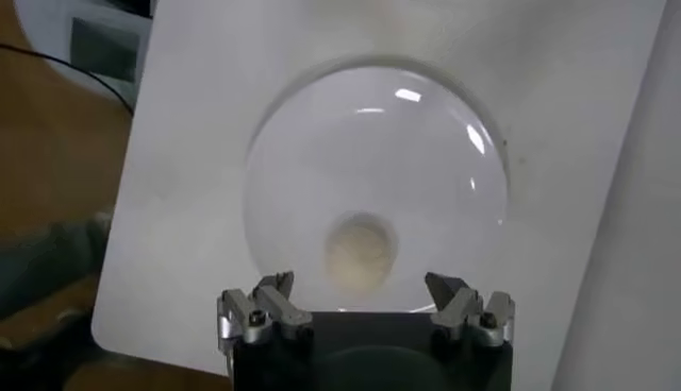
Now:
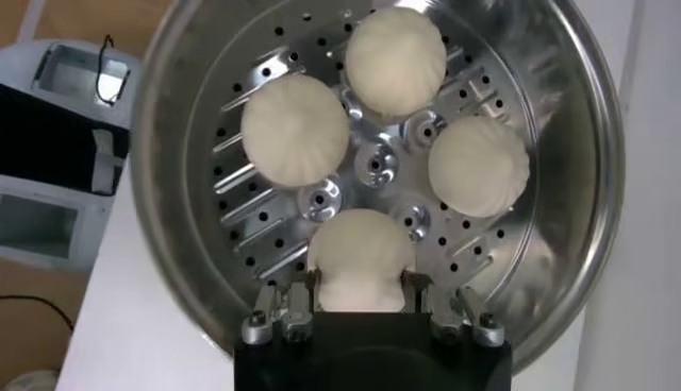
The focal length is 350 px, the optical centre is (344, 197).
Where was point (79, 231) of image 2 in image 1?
[141, 58]
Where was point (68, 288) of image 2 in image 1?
hidden
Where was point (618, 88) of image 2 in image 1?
out of view
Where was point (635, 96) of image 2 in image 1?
out of view
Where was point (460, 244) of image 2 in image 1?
out of view
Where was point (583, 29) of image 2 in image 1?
out of view
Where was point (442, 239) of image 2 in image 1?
out of view
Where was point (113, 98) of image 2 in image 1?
out of view
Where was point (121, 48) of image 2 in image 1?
out of view
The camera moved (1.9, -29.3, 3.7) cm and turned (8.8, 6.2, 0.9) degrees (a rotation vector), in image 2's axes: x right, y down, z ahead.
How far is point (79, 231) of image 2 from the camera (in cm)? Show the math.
In image 1: (141, 58)
Lens distortion: small
Without the rotation = (141, 58) rotated by (-8.8, -6.2, -0.9) degrees = (97, 113)
Disparity in y = 113 - 231 = -118 px
Pixels from centre = 113 - 197 = -84 px
Depth = (focal length × move down - pixels from centre × move ahead) / disparity = (350 × (-29.3) - (-84) × 3.7) / (-118) = (-10255 - (-310.8)) / (-118) = -9944.2 / (-118) = 84.3 cm
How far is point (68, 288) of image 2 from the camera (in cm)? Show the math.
In image 1: hidden, so can't triangulate
Depth by eye ≈ 102.9 cm
